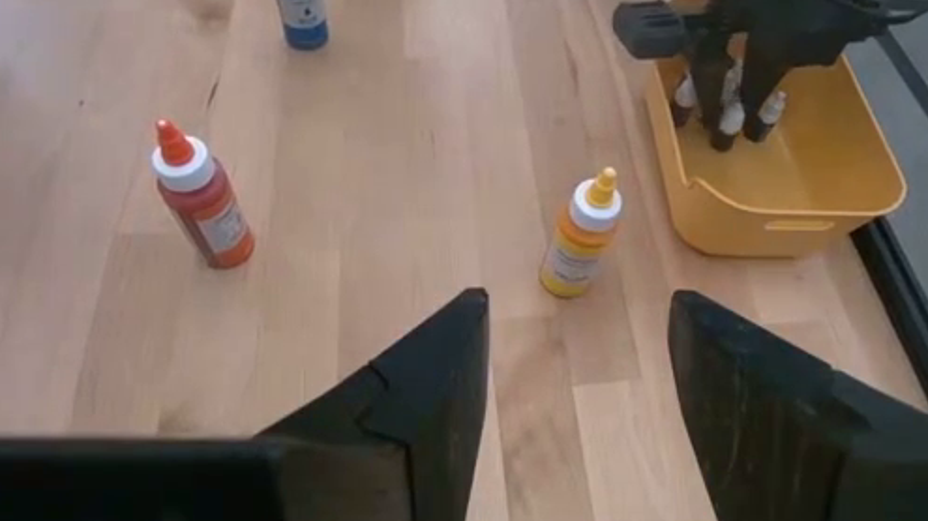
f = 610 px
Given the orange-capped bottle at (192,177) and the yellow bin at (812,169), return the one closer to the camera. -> the orange-capped bottle
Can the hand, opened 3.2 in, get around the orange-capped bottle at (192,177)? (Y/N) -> Y
